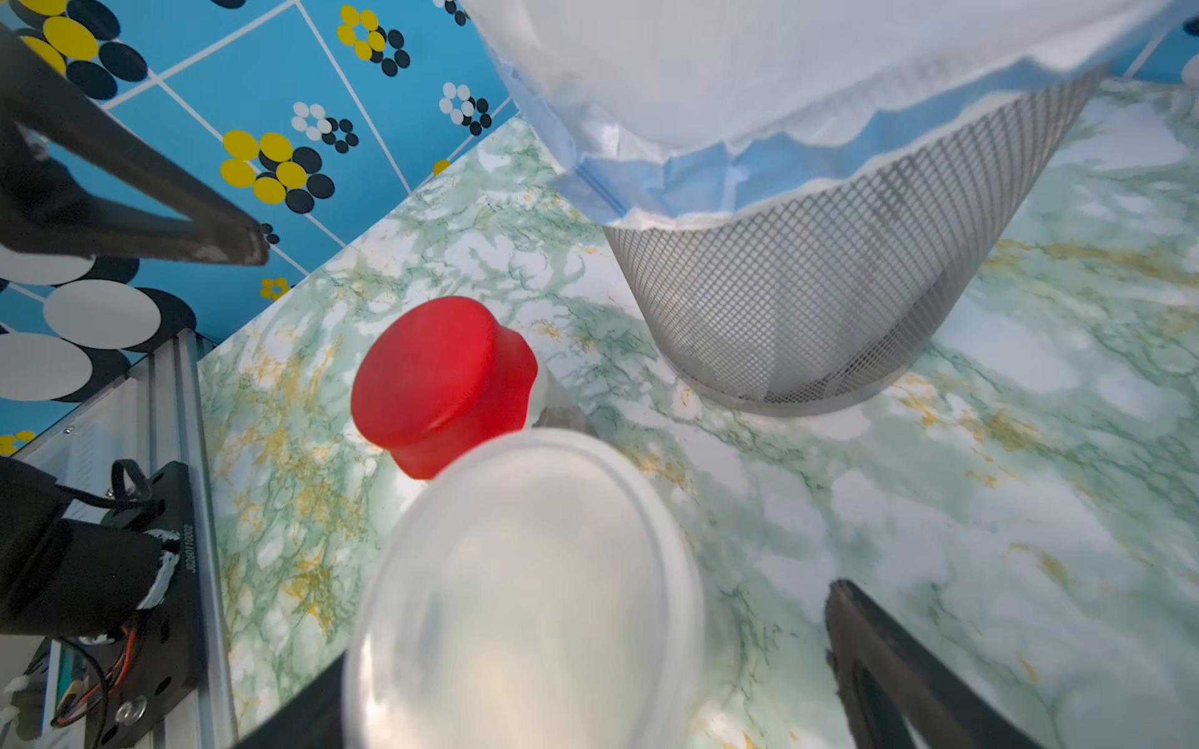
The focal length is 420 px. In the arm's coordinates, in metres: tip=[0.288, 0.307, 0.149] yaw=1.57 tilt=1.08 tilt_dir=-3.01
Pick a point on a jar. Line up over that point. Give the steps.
Jar: pixel (456, 383)
Where the gripper would land: (691, 643)
Gap right in the picture ≈ -0.069 m
Gap up in the picture ≈ 0.072 m
Picture right, in the arm's axes = (cos(yaw), sin(yaw)) = (cos(1.57), sin(1.57)) = (0.001, 1.000)
Picture up, in the arm's axes = (-sin(yaw), cos(yaw)) = (-1.000, 0.001)
Move = gap right · picture right + gap up · picture up = -0.069 · (0.001, 1.000) + 0.072 · (-1.000, 0.001) = (-0.072, -0.069) m
Target = tip + move = (0.288, 0.307) + (-0.072, -0.069) = (0.216, 0.238) m
Distance to move = √((-0.072)² + (-0.069)²) = 0.100 m
Lined up to begin with (within 0.02 m)? 0.100 ≥ 0.02, so no
